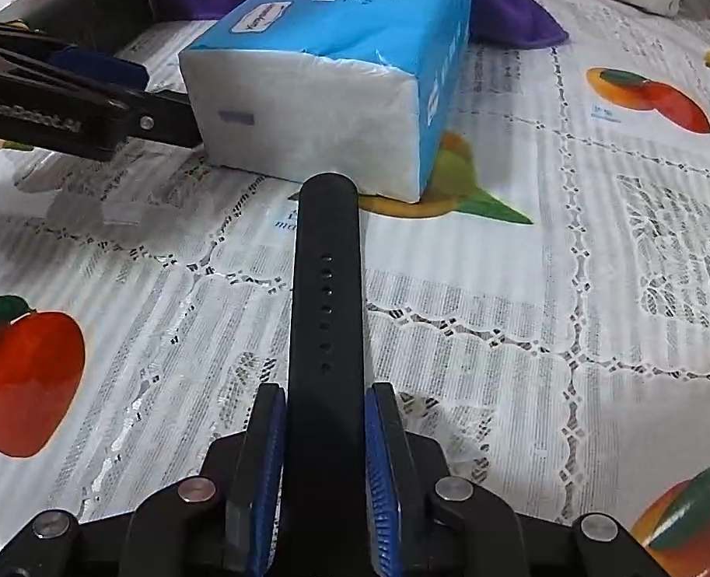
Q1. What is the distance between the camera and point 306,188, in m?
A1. Depth: 0.168 m.

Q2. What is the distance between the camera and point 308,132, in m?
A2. Depth: 0.161 m.

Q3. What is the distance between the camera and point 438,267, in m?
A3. Depth: 0.153 m.

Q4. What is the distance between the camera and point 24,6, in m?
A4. Depth: 0.205 m.

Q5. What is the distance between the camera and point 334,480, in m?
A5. Depth: 0.109 m.

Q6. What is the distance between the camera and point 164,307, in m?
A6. Depth: 0.146 m.

